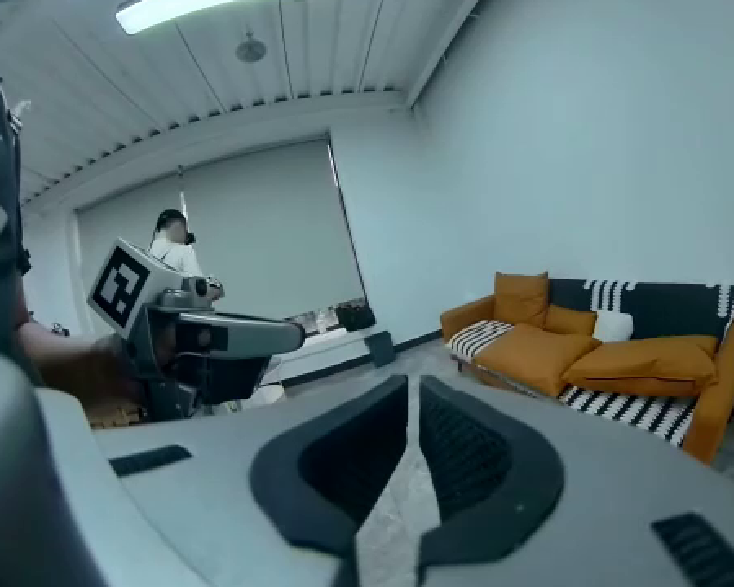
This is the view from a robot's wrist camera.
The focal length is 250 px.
1. Camera-to-sofa seen at 614,356 range? Reply in plain English.
It's roughly 0.61 meters from the lens.
2. Estimate the distance from the camera to point 534,131. Reply in plain English.
Its depth is about 1.08 meters.
3. How far away does point 416,269 sit from the point where this was shot? Reply in plain English.
Maybe 2.49 meters.
4. What depth does the camera see point 328,90 at? Reply in plain English.
It's 2.07 meters away.
5. How much distance separates the camera from point 216,97? Reply in plain English.
The camera is 1.73 meters from point 216,97.
